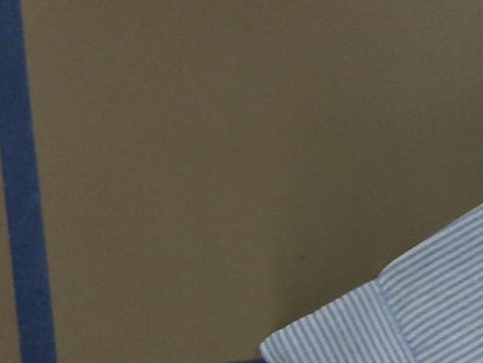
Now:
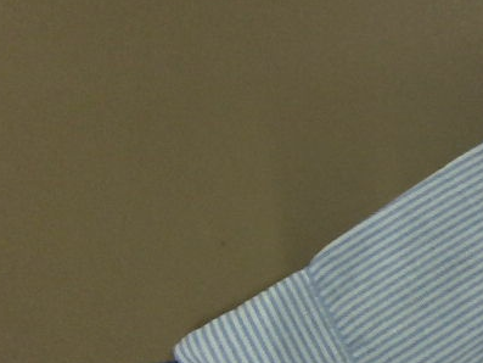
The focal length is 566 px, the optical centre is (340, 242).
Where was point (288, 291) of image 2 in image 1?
[360, 299]
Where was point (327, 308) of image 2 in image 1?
[394, 316]
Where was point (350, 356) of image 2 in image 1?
[415, 359]
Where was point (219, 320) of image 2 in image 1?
[299, 322]
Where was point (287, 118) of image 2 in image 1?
[362, 148]
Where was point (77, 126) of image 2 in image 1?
[183, 151]
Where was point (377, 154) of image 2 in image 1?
[440, 181]
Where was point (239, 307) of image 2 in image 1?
[316, 311]
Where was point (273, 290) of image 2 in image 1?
[346, 298]
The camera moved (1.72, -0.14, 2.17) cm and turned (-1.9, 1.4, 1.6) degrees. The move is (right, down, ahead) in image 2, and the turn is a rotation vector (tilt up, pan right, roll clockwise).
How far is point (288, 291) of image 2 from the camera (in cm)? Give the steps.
In image 1: (360, 299)
Lens distortion: small
Without the rotation = (360, 299) rotated by (1.9, -1.4, -1.6) degrees = (347, 280)
Parallax in x = 347 − 288 = 59 px
Pixels from centre = 347 − 340 = 7 px
Depth = (focal length × move right − pixels from centre × move ahead) ÷ parallax = (566 × 1.72 − 7 × 2.17) ÷ 59 = (973.52 − 15.19) ÷ 59 = 958.33 ÷ 59 = 16.2 cm
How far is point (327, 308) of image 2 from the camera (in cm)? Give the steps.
In image 1: (394, 316)
Lens distortion: small
Without the rotation = (394, 316) rotated by (1.9, -1.4, -1.6) degrees = (382, 296)
Parallax in x = 382 − 327 = 55 px
Pixels from centre = 382 − 340 = 42 px
Depth = (focal length × move right − pixels from centre × move ahead) ÷ parallax = (566 × 1.72 − 42 × 2.17) ÷ 55 = (973.52 − 91.14) ÷ 55 = 882.38 ÷ 55 = 16.0 cm
